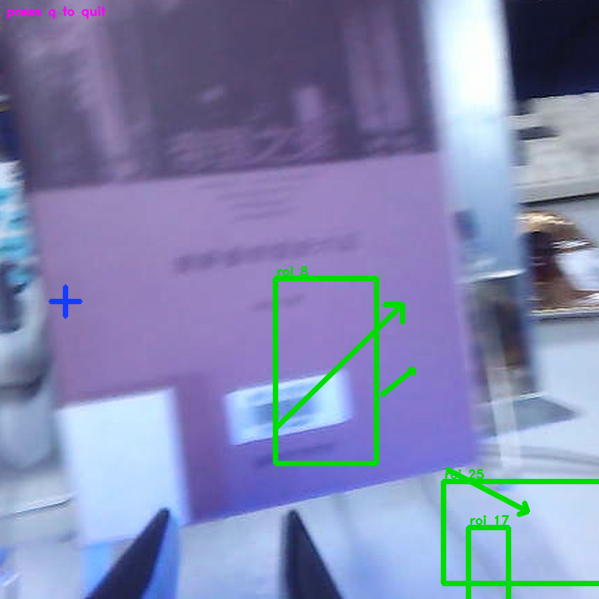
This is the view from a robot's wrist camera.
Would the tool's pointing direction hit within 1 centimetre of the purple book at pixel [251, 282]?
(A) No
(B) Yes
(A) No
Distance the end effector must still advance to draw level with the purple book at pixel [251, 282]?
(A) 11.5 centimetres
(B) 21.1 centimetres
(A) 11.5 centimetres
